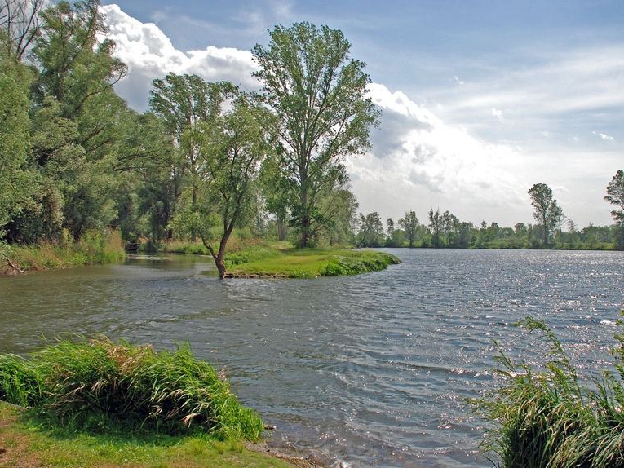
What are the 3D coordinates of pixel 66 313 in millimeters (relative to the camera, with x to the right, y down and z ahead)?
(-9584, 3105, 17311)

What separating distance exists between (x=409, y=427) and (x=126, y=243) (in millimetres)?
63476

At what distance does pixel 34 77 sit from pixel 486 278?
41363mm

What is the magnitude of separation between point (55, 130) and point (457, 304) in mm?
30082

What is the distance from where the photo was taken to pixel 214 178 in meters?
31.8

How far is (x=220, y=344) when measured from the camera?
43.6 ft

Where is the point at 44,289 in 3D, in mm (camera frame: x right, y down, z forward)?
(-14070, 2895, 23318)

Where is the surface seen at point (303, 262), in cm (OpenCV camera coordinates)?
(-70, 248, 3809)

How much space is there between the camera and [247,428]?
7182 mm

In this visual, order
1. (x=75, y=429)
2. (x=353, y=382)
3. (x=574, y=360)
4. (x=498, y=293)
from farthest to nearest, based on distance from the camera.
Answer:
(x=498, y=293)
(x=574, y=360)
(x=353, y=382)
(x=75, y=429)

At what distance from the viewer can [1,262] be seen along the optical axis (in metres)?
26.7

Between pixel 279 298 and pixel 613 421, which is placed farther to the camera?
pixel 279 298

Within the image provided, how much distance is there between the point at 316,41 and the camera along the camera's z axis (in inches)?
2017

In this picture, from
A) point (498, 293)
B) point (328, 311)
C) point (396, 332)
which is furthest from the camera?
point (498, 293)

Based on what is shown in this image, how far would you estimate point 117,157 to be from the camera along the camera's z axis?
4422cm

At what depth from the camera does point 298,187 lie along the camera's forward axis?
54.5m

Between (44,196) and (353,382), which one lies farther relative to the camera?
(44,196)

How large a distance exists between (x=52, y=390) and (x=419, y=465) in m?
5.81

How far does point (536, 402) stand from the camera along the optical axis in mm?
5392

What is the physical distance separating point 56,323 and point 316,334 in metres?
9.11

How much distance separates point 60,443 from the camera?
589cm

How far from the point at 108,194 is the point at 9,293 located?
859 inches

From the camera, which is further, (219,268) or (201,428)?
(219,268)
